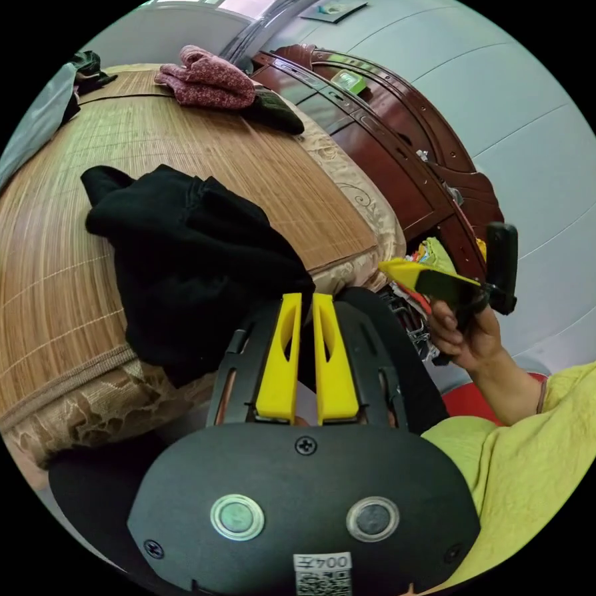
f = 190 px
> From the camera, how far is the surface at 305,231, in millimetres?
Close to 373 mm.
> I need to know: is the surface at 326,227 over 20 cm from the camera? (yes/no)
Yes.
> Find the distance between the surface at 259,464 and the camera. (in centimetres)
Its depth is about 4.1 cm.
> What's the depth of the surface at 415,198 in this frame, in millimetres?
Approximately 663 mm.
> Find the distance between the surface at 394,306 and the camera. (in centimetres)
Somewhere near 68.9 cm.
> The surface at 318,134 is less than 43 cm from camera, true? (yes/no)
No.
